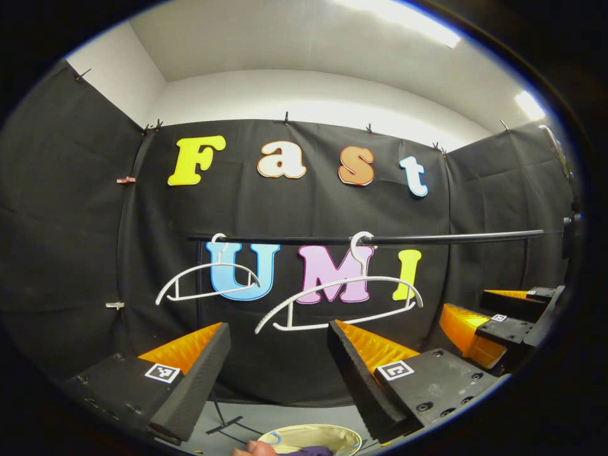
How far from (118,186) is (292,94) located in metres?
1.263

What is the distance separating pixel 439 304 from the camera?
0.832 m

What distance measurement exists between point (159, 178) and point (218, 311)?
2.749 feet

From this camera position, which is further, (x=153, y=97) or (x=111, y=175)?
(x=153, y=97)

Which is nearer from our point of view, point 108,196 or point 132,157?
point 108,196

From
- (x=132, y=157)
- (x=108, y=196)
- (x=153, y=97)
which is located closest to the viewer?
(x=108, y=196)

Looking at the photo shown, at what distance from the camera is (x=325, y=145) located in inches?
38.24

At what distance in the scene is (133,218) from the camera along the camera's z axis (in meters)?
0.787

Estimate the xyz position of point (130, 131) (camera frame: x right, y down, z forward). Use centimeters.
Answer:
(-99.3, -67.4, 73.0)

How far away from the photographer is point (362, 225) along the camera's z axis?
879mm

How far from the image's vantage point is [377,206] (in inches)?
35.66

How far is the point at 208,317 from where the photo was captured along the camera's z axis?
0.773 metres

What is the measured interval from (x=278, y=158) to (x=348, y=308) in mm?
849

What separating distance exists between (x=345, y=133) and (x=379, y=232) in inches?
24.93

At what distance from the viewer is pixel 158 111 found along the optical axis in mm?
973

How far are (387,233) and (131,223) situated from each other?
1.282 metres

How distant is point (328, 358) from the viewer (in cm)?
74.9

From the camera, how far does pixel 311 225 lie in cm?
89.4

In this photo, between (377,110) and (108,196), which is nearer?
(108,196)

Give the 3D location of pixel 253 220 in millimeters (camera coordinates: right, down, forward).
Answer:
(-229, -41, 890)

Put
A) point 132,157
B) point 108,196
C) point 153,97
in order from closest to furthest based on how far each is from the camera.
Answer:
point 108,196 → point 132,157 → point 153,97

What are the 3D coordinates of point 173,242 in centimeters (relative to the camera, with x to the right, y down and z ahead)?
(-62.4, 8.2, 83.0)

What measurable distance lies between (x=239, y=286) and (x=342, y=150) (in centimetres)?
90.7
